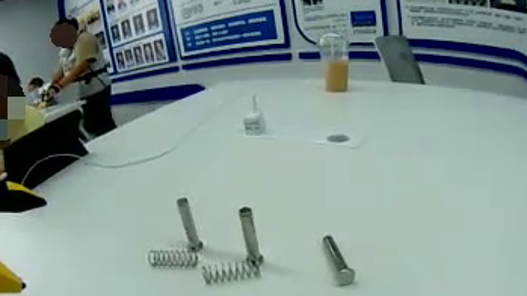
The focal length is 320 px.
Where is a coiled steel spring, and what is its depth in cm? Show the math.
Location: (218, 274)
Edge pixels: (203, 275), (259, 269)
Apparent size = √((259 − 203)² + (275 − 269)²) = 56 px
Real size ≈ 5.1 cm
Depth = focal length × real size / apparent size = 320 × 5.1 / 56 = 29.1 cm
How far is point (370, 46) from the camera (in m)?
1.95
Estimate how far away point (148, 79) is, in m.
3.29
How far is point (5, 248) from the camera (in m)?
0.38
